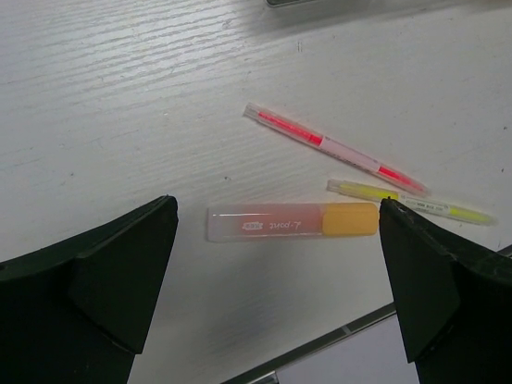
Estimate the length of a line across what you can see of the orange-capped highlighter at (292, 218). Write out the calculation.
Real size ≈ 2.3 cm
Edge pixels: (292, 204), (293, 238)
Apparent size = √((293 - 292)² + (238 - 204)²) = 34 px
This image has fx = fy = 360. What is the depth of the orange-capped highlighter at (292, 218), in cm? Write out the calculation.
Depth = focal length × real size / apparent size = 360 × 2.3 / 34 = 24.4 cm
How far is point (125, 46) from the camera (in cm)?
21.0
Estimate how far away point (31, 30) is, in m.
0.20
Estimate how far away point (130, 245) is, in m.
0.11
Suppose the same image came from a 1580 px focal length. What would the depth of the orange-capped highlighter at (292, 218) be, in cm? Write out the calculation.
Depth = focal length × real size / apparent size = 1580 × 2.3 / 34 = 106.9 cm
